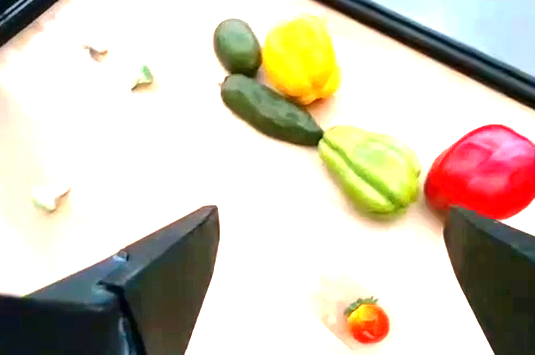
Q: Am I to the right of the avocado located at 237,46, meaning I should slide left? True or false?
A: True.
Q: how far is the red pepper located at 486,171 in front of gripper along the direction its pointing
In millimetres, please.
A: 158 mm.
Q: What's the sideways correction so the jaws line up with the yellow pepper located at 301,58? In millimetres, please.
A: Left 11 mm.
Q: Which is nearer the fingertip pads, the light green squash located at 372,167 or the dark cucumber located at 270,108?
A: The light green squash.
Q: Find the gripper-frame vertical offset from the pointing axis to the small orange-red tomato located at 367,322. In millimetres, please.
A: Down 160 mm.
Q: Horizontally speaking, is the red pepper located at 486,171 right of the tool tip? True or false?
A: True.
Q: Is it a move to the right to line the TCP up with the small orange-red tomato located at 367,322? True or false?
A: True.
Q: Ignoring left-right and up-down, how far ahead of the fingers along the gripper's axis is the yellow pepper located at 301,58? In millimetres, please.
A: 259 mm.
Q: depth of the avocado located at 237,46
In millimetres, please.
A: 387 mm.
